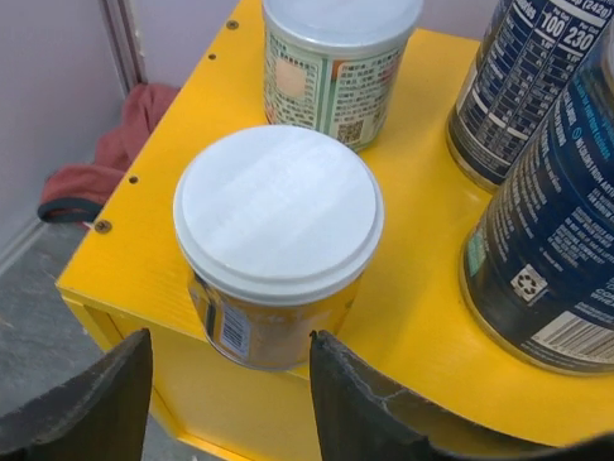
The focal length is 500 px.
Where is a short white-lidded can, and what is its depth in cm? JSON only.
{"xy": [279, 212], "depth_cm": 14.8}
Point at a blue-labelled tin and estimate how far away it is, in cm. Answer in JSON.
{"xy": [552, 257], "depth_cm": 15.7}
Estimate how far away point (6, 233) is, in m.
0.720
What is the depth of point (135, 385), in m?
0.126
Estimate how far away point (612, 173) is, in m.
0.127
